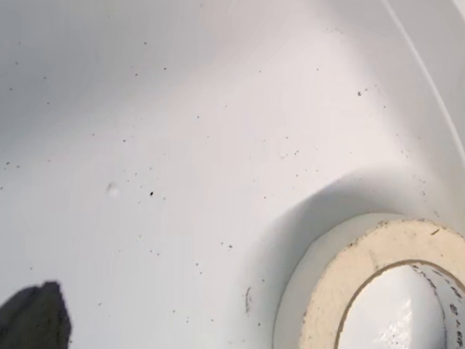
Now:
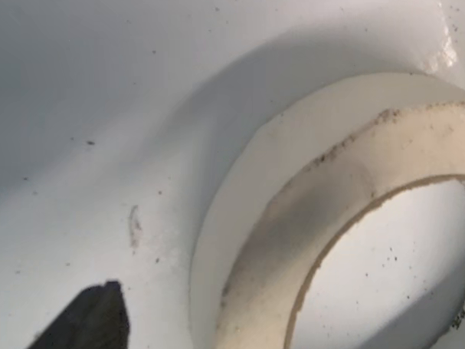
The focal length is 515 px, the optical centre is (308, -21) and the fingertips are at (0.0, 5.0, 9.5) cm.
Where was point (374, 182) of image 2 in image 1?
[377, 259]
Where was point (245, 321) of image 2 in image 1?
[313, 333]
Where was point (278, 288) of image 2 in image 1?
[331, 315]
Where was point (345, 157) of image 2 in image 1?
[362, 245]
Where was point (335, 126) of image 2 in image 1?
[356, 231]
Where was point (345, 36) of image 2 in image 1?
[360, 192]
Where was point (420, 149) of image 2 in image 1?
[399, 243]
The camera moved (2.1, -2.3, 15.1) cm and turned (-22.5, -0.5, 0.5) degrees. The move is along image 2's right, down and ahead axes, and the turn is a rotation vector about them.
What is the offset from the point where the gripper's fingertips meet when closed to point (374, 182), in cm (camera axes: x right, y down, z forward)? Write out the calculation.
In image 1: (377, 259)
Lens distortion: small, but non-square pixels can throw off triangulation
Depth ~ 11.8 cm
Right of the camera ~ 1.5 cm
Down from the camera ~ 4.3 cm
From the fingertips = (right, down, depth) - fingertips = (1.5, 4.3, 11.8) - (0.0, 5.0, 9.5) = (1.5, -0.7, 2.3) cm
Would closing now pinch that exact spot? no
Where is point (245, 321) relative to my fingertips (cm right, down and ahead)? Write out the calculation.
In image 1: (313, 333)
Lens distortion: small
Without the rotation = (313, 333) rotated by (22.5, 0.5, -0.5) degrees = (318, 88)
Parallax in y = 88 - 321 = -233 px
Pixels from centre = 88 - (-21) = 109 px
Depth = (focal length * move down - pixels from centre * move ahead) / parallax = (515 * (-2.3) - 109 * 15.1) / (-233) = (-1184.5 - 1645.9) / (-233) = -2830.4 / (-233) = 12.1 cm
Right of the camera ~ -1.5 cm
Down from the camera ~ 7.5 cm
From the fingertips = (right, down, depth) - fingertips = (-1.5, 7.5, 12.1) - (0.0, 5.0, 9.5) = (-1.5, 2.5, 2.6) cm
Would closing now pinch that exact spot? no
